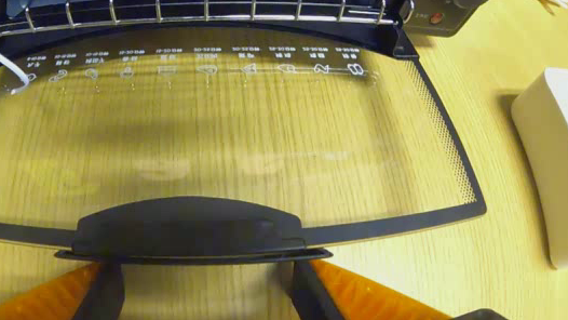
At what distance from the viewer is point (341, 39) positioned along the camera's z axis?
0.185 m

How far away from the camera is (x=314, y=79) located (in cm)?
20.6

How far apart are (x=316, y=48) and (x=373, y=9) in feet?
0.155

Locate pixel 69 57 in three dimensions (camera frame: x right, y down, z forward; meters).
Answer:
(-0.134, -0.073, 0.185)

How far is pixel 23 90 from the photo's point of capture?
17.0cm

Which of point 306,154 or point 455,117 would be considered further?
point 455,117

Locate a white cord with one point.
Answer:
[4,61]

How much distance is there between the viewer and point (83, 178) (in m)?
0.159

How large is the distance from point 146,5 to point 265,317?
0.597ft

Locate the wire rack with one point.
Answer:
(175, 3)

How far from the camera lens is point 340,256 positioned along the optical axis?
0.553ft

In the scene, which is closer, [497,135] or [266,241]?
[266,241]

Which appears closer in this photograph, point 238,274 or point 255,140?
point 238,274

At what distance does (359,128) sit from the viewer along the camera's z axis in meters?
0.198

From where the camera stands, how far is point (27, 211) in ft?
0.476

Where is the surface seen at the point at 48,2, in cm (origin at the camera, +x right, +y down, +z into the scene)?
(-15.2, -11.9, 17.3)

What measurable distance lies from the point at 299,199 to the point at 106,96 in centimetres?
12.5

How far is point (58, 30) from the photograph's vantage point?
0.483 feet

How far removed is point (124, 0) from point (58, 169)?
0.357 feet
